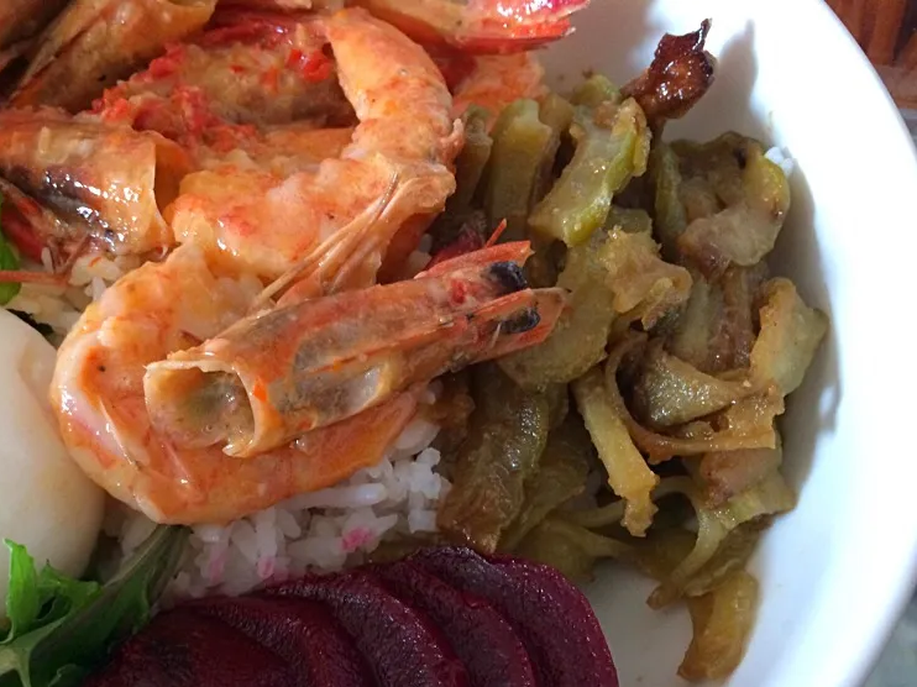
The dark red beet slice at pixel [556, 666] sits 20.3 centimetres from the camera.
The z-distance from the camera to the charred onion piece is 22.8 centimetres.
Pixel [734, 646] appears at a camera distance of 21.5 centimetres.
From the look of it, pixel [177, 213] is 21.8 centimetres from the camera.
The cooked prawn at pixel [193, 320] lies at roughly 21.0 centimetres from the camera.
Pixel [538, 505] sits 22.8 centimetres from the camera.
